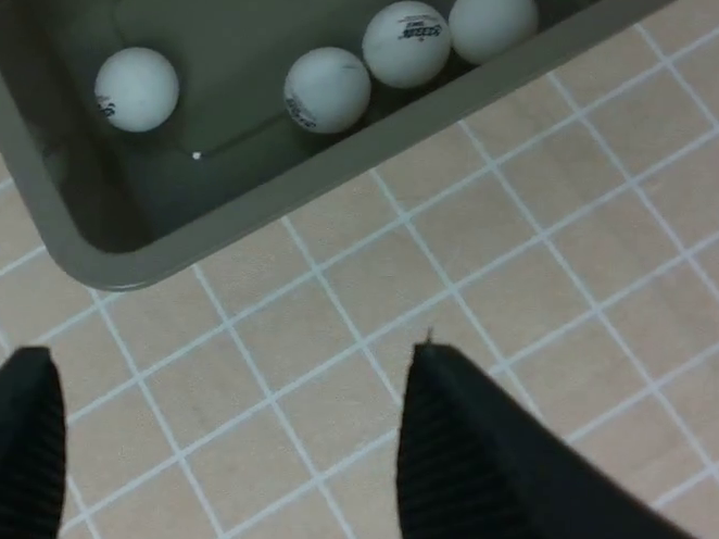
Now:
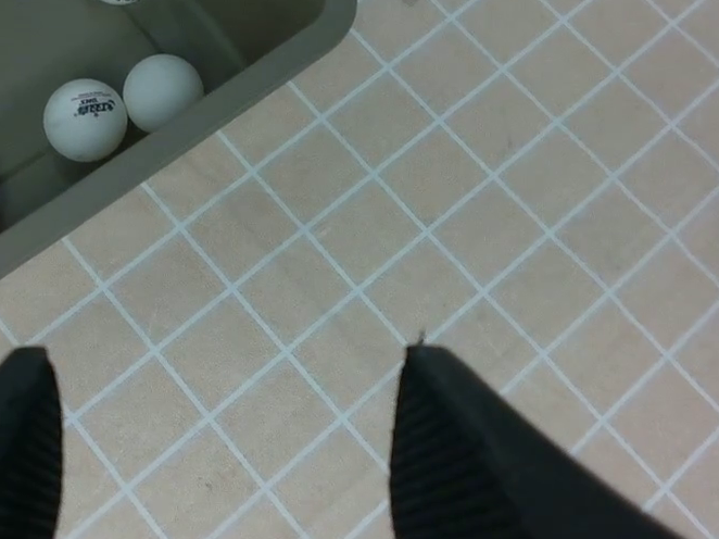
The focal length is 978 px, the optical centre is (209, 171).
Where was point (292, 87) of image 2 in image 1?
[639, 25]
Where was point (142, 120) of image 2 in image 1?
[468, 49]
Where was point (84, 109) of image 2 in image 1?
[409, 32]
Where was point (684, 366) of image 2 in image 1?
out of view
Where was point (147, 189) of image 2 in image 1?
[462, 123]
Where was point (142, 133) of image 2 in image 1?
[468, 64]
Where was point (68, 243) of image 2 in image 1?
[374, 170]
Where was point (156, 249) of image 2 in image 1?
[465, 185]
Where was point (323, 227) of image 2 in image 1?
[653, 181]
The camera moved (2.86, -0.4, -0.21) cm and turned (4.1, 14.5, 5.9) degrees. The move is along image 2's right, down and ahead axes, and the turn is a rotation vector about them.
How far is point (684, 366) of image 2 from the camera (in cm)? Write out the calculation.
Same point in image 1: out of view, so can't triangulate
Depth by eye ≈ 47.3 cm
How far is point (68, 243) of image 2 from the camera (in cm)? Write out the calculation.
Same point in image 1: (374, 170)
Lens distortion: small
Without the rotation = (374, 170) rotated by (-4.1, -14.5, -5.9) degrees = (128, 236)
Disparity in x = 128 - 68 = 60 px
Pixels from centre = 128 - 209 = -81 px
Depth = (focal length × move right - pixels from centre × move ahead) / disparity = (978 × 2.86 - (-81) × (-0.21)) / 60 = (2797.08 - 17.01) / 60 = 2780.07 / 60 = 46.3 cm
